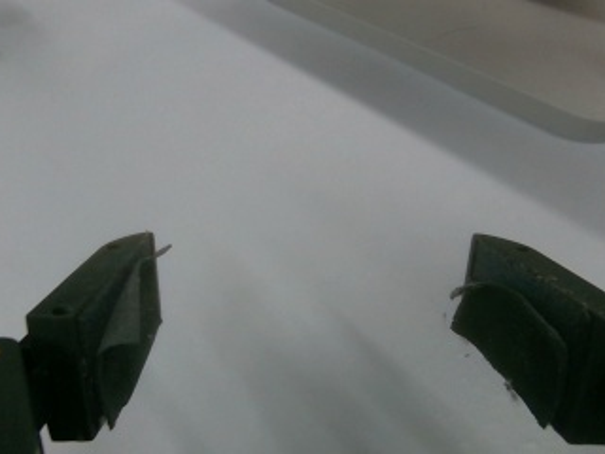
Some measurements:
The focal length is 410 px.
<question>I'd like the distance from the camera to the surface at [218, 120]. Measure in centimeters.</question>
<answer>The surface at [218, 120] sits about 20.3 cm away.</answer>
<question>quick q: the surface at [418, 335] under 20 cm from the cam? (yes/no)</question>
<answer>yes</answer>
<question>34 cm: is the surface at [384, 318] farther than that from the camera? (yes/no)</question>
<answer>no</answer>
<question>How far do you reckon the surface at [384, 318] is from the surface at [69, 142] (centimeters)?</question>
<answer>~16.6 cm</answer>
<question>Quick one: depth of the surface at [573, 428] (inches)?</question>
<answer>Looks like 2.8 in.</answer>
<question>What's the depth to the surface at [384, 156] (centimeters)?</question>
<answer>Close to 19.0 cm.</answer>
